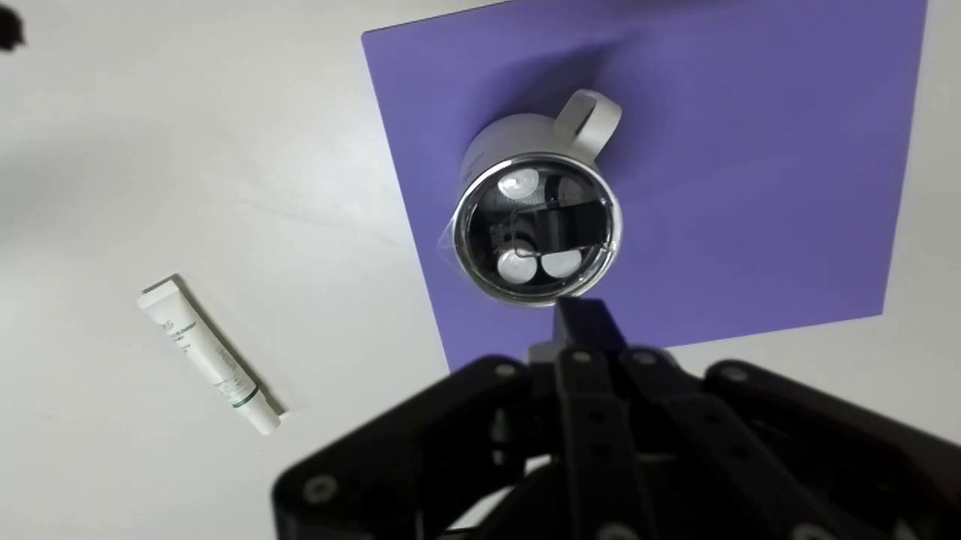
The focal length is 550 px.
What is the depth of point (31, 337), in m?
0.42
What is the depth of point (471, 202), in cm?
26.6
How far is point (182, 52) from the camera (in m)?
0.33
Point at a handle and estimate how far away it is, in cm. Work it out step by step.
Pixel: (588, 118)
Edge pixels: (573, 143), (604, 97)
Size in the image = sqrt((604 - 573)^2 + (143 - 97)^2) = 55 px
Physical size: about 2.7 cm
Depth = focal length * physical size / size in the image = 550 * 2.7 / 55 = 27.0 cm
